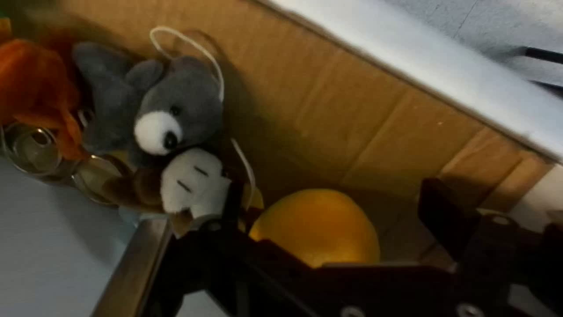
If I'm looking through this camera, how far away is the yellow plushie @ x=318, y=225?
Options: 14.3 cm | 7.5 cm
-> 14.3 cm
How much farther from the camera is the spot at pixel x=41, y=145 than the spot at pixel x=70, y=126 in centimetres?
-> 2.4 cm
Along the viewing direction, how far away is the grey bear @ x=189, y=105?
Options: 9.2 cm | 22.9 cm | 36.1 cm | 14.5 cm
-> 14.5 cm
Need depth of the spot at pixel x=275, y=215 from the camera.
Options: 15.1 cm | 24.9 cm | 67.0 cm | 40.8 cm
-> 15.1 cm
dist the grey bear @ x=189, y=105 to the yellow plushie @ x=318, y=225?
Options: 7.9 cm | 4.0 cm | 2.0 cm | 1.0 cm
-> 7.9 cm
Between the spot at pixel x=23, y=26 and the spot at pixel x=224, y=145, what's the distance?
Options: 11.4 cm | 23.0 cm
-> 11.4 cm
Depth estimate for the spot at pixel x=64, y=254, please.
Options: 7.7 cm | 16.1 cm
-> 16.1 cm
